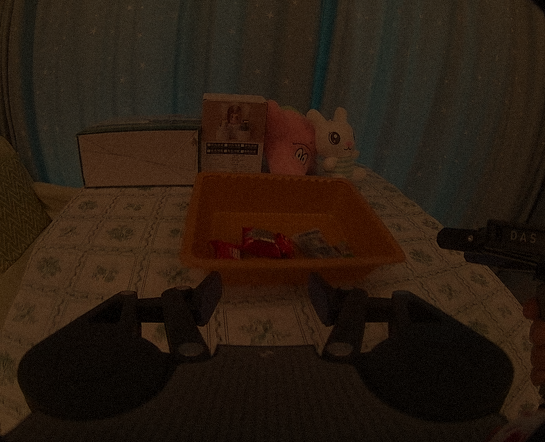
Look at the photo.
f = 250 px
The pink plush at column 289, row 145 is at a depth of 558 mm.
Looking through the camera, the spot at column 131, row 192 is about 477 mm away.
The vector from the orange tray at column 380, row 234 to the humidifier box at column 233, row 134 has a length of 349 mm.
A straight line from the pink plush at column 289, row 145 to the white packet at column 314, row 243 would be 277 mm long.
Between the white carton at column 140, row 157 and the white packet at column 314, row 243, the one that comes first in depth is the white packet.
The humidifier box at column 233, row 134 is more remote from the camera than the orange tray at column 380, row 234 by 175 mm.
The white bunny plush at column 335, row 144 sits 538 mm from the camera.
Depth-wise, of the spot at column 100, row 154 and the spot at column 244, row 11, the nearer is the spot at column 100, row 154.
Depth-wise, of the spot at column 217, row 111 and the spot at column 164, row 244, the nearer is the spot at column 164, row 244.
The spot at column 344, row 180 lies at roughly 452 mm from the camera.
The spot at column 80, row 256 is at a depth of 300 mm.
